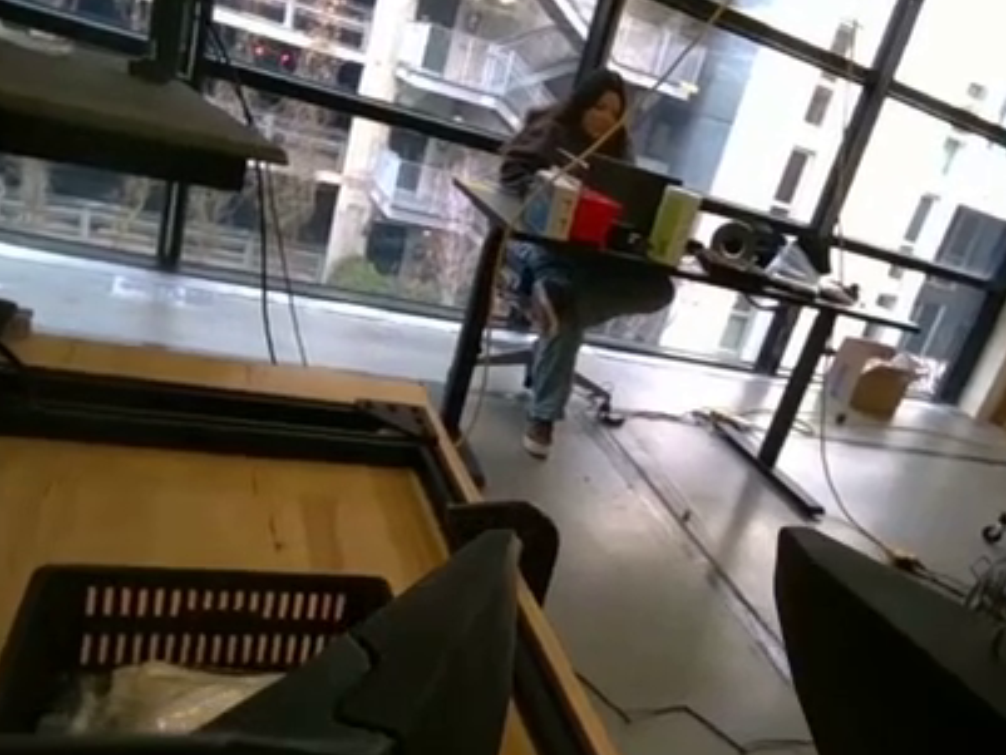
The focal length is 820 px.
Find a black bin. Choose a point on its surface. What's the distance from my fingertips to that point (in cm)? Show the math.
Where the fingertips would meet: pixel (662, 553), depth ≈ 10.9 cm
Black bin: pixel (247, 620), depth ≈ 39.2 cm
Ahead = object depth - fingertip depth = 39.2 - 10.9 = 28.3 cm
Right of the fingertips ≈ -17.3 cm
Down from the fingertips ≈ 8.1 cm
Straight-line distance = sqrt(ahead^2 + right^2 + down^2) = sqrt(28.3^2 + (-17.3)^2 + 8.1^2) = 34.1 cm
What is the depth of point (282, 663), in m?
0.403
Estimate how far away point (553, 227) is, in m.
2.205
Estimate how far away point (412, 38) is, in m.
3.275
